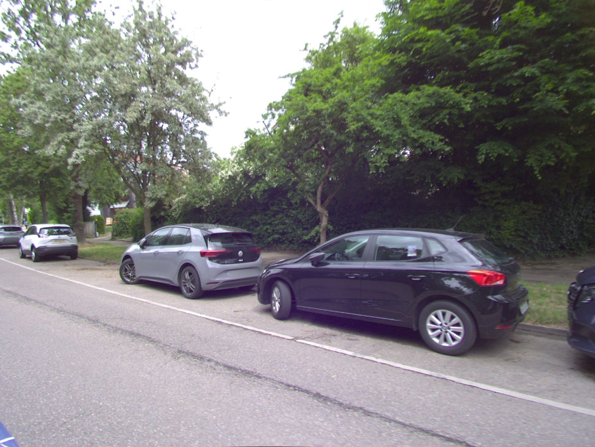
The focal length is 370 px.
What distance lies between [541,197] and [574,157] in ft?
15.6

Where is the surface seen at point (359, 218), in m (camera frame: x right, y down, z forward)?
(2.06, -0.18, 12.74)

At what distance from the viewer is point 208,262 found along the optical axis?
7325mm

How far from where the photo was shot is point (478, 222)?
10.6 m

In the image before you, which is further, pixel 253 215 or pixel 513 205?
pixel 253 215

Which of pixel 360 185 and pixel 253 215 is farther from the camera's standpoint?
pixel 253 215

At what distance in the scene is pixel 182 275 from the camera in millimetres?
7798

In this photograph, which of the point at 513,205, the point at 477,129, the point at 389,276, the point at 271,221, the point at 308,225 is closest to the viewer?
the point at 389,276

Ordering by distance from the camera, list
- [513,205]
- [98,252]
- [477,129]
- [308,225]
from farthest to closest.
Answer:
[98,252]
[308,225]
[513,205]
[477,129]

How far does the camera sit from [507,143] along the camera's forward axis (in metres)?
8.74

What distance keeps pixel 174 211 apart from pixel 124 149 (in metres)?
6.42

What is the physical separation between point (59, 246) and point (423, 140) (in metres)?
14.9

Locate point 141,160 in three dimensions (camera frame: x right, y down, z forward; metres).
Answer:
(-6.33, -2.48, 14.60)

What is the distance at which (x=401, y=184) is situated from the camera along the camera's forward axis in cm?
1154

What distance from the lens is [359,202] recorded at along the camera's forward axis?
12.9 meters

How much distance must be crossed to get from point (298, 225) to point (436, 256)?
9.86 meters

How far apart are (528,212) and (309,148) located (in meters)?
6.48

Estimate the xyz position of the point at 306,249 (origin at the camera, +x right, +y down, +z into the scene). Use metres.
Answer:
(0.32, 0.96, 14.28)

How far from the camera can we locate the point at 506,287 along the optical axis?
424 cm

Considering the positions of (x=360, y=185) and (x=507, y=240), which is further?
(x=360, y=185)

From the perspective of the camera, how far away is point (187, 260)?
7487 mm

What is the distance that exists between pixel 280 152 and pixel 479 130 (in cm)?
570

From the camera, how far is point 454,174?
918 cm
